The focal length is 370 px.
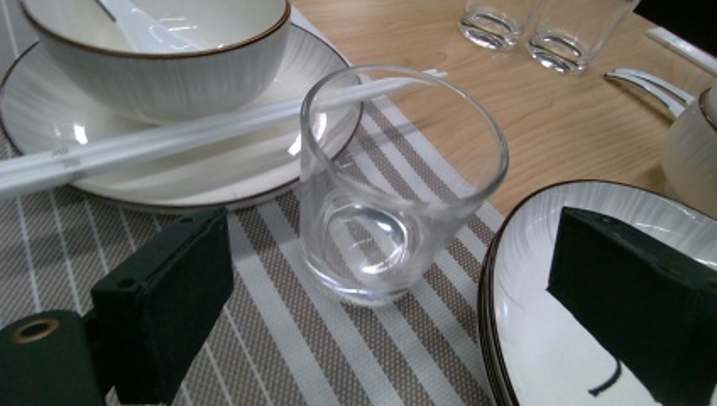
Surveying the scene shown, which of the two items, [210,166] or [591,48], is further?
[591,48]

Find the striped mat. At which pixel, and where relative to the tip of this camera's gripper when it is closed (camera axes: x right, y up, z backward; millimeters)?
(279, 337), offset (-43, -51, -44)

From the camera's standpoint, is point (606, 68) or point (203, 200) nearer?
point (203, 200)

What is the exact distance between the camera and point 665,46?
45.5 centimetres

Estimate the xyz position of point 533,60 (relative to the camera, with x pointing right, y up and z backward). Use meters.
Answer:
(0.178, 0.143, -0.366)

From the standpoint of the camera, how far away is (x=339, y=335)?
0.531 ft

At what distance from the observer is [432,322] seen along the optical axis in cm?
17.4

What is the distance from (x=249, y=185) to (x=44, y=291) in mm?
96

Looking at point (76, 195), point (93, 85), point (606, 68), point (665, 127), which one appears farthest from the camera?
point (606, 68)

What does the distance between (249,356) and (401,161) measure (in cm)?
14.3

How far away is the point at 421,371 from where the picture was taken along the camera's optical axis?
159 mm

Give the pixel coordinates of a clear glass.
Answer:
(398, 185)

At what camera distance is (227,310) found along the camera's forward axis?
16.0cm

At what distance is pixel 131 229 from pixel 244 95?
84 millimetres

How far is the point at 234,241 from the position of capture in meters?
0.181

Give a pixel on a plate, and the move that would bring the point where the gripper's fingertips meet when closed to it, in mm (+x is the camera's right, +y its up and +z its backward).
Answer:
[541, 254], offset (84, -20, -74)

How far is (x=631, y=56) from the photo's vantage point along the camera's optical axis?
0.417 m

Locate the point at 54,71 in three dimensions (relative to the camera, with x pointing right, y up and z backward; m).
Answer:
(-0.166, 0.072, -0.200)

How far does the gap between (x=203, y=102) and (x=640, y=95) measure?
1.334 feet

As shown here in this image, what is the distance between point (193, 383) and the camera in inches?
5.53
